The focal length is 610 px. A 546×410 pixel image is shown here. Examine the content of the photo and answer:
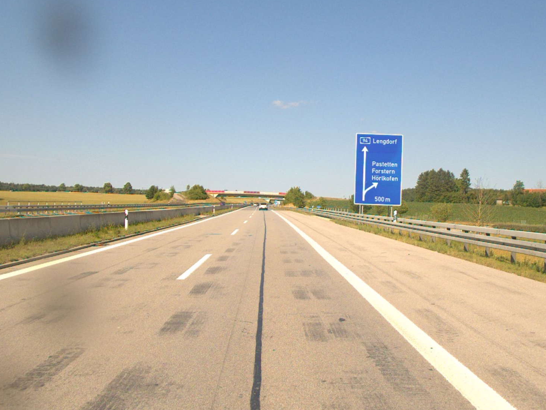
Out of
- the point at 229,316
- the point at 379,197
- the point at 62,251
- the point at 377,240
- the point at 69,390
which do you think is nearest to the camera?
the point at 69,390

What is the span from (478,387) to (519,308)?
449cm

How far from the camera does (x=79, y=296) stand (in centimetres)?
1033

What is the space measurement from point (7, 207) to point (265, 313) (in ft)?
152

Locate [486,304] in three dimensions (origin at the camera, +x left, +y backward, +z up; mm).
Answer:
(-3380, -9517, -1504)

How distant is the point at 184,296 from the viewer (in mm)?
10371

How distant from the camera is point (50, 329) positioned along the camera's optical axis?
756 cm

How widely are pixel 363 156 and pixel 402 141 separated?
3.45 m

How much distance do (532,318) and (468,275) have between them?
16.9 ft

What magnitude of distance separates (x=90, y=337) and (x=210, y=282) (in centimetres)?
497

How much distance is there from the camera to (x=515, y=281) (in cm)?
1246

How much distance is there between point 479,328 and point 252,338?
2922mm

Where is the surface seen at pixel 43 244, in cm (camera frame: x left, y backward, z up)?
(740, -1973, -123)

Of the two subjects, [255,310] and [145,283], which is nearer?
[255,310]

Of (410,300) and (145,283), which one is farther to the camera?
(145,283)

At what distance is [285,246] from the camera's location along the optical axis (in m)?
22.8

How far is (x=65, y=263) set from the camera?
51.8 ft

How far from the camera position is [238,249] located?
21113 millimetres

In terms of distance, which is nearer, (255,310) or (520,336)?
(520,336)

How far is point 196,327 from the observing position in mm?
7675

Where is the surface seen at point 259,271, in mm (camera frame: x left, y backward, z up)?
(317, -14037, -1473)

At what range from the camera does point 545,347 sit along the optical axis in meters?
6.75

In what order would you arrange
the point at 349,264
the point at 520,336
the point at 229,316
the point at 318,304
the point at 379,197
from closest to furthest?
1. the point at 520,336
2. the point at 229,316
3. the point at 318,304
4. the point at 349,264
5. the point at 379,197
